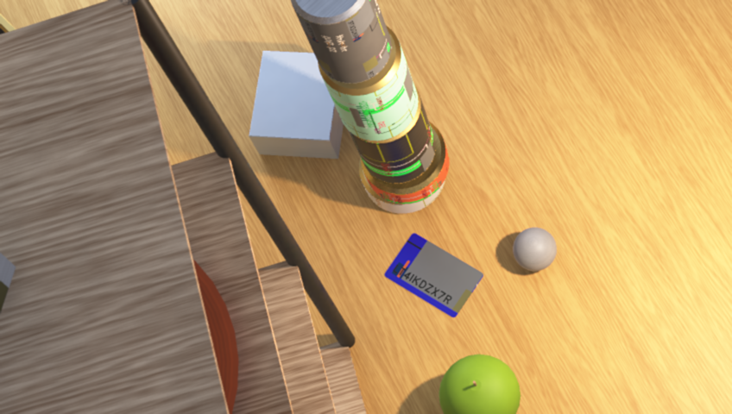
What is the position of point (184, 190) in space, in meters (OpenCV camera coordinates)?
(-0.133, -0.012, 1.308)

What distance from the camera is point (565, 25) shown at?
1.851 metres

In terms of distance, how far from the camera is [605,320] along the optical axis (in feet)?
5.681

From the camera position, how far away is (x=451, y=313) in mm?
1760

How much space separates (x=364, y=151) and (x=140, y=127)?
0.640 m

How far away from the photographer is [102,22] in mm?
1085

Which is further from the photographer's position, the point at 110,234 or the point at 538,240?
the point at 538,240

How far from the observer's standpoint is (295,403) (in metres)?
1.493

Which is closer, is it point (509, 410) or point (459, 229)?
point (509, 410)

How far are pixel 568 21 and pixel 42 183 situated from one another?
91.1cm

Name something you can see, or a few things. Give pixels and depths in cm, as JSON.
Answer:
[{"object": "ball", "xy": [534, 248], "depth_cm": 172.6}, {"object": "box", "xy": [294, 109], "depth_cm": 181.5}]

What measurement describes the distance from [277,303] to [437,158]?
29.3 cm

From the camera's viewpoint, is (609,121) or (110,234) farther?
(609,121)

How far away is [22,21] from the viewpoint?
196.5 cm

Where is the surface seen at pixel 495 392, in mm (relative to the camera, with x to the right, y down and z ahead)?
(119, 171, 1656)

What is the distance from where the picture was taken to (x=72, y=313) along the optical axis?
1020 mm

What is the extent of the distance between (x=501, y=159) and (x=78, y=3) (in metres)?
0.509

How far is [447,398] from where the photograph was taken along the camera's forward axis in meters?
1.669
